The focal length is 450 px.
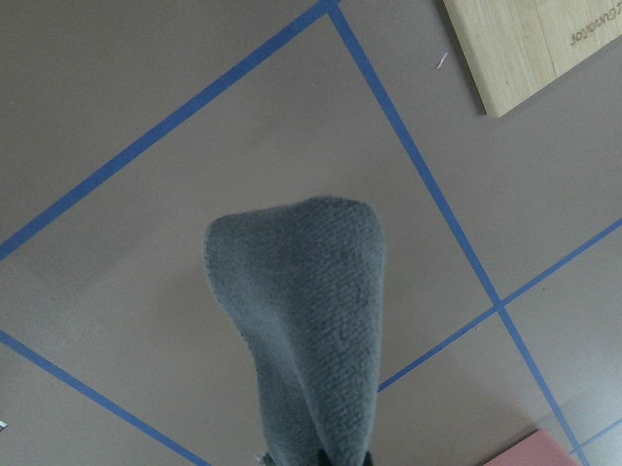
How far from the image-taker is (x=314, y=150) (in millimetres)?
397

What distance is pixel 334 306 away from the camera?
0.385 feet

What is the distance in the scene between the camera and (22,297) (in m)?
0.390

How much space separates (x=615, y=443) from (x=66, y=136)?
932 mm

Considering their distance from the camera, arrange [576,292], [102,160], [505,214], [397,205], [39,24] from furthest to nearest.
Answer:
[576,292] → [505,214] → [397,205] → [102,160] → [39,24]

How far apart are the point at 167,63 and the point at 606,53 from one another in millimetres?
400

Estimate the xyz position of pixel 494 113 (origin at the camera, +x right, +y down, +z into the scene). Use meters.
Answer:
(0.166, -0.112, 0.411)

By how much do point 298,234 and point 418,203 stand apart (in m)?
0.343

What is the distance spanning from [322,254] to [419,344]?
454 millimetres

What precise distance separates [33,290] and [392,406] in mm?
426

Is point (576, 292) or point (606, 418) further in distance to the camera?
point (606, 418)

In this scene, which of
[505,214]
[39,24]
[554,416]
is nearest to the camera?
[39,24]

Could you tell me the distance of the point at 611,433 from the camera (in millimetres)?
751

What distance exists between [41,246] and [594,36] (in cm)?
51.0

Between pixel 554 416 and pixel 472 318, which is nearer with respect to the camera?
pixel 472 318

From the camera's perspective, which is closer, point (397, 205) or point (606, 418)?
point (397, 205)

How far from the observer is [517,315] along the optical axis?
559 millimetres

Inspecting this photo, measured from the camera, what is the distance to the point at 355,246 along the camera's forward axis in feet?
0.397

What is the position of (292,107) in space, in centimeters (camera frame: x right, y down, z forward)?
(-1.6, -10.7, 37.5)

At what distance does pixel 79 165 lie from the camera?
354 mm

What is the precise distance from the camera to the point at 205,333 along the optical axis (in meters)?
0.454

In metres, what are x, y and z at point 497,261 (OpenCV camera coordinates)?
(0.209, 0.029, 0.510)

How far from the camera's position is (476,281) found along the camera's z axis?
0.516 m
